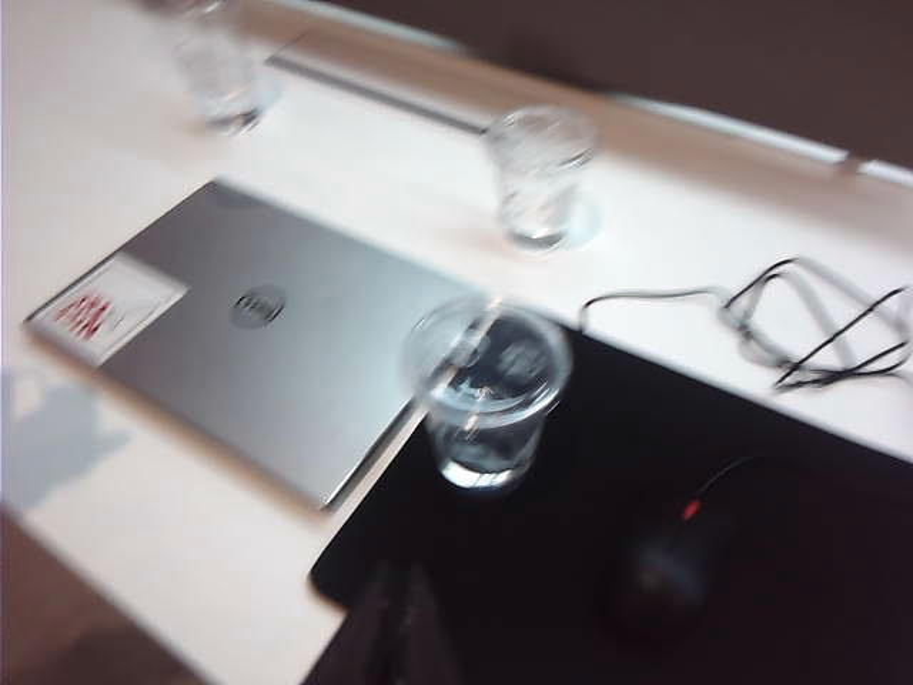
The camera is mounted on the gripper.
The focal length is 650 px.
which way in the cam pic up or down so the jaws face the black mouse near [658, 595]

Down

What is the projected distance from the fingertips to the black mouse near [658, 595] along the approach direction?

19cm

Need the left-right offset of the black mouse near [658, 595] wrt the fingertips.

Right: 12cm

